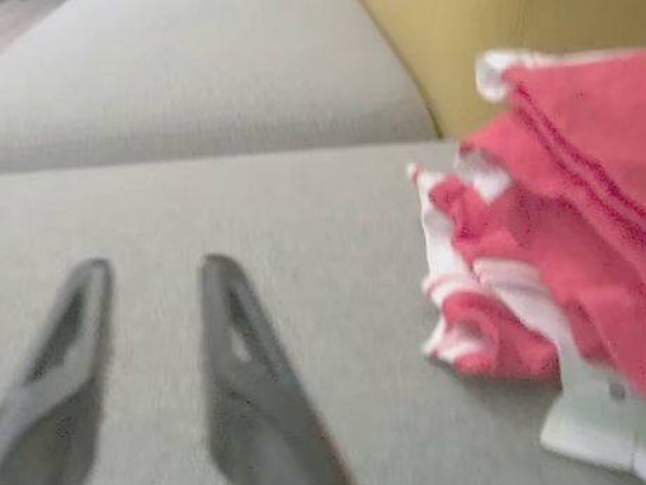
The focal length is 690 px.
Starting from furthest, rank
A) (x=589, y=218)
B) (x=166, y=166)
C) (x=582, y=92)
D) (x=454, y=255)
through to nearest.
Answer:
(x=166, y=166)
(x=454, y=255)
(x=582, y=92)
(x=589, y=218)

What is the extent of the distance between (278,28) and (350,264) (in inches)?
22.57

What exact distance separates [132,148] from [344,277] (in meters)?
0.386

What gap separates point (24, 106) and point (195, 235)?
1.384 feet

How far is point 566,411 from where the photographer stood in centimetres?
24.7

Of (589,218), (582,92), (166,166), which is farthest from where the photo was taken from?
(166,166)

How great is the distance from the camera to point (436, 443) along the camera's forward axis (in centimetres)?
24.2

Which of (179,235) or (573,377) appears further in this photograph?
(179,235)

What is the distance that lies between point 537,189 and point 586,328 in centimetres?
4.8

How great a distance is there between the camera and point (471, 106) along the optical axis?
662 millimetres

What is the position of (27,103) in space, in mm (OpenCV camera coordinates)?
(-306, -147, 678)

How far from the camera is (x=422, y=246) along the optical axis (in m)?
0.345

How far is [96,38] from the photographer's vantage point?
33.58 inches

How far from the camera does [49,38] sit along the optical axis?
2.987 ft

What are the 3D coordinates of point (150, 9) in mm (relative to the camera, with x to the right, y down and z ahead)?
(-249, -347, 991)

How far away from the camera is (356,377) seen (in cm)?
26.7

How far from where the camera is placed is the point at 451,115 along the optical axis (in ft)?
2.278

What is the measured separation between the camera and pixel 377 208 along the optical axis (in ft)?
1.251

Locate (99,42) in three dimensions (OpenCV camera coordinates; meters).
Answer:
(-0.273, -0.250, 0.820)

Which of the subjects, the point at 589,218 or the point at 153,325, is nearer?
the point at 589,218

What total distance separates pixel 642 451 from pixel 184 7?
34.59 inches

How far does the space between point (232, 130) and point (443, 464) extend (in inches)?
18.38

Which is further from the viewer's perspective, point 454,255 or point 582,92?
point 454,255
